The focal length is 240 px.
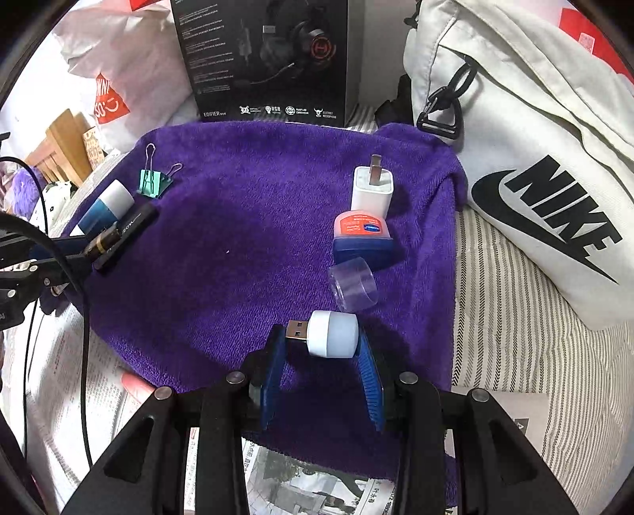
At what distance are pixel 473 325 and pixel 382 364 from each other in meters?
0.086

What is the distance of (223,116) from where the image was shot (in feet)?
0.859

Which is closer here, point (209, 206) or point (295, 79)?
point (209, 206)

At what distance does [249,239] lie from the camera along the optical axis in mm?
160

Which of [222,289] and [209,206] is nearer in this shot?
[222,289]

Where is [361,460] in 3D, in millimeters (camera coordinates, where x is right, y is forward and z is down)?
(19, 91, 93)

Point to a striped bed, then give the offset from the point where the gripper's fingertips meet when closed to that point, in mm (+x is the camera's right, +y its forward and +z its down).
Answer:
(511,317), offset (132, 2, -3)

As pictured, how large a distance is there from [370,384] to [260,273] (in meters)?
0.094

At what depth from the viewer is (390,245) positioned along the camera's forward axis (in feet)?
0.442

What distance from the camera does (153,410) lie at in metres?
0.054

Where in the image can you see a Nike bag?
(527, 166)

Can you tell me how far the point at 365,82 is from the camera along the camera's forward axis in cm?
25.6

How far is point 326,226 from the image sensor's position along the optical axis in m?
0.164

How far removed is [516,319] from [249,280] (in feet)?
0.612

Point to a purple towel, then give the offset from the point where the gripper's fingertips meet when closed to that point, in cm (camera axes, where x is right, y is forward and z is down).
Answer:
(254,246), offset (-4.7, 2.9, -5.3)

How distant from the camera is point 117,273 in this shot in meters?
0.149

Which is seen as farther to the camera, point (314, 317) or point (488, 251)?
point (488, 251)

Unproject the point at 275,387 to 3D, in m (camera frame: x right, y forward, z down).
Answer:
(-0.018, 0.083, 0.044)

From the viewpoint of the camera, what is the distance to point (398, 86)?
0.239m

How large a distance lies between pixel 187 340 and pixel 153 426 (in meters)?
0.084
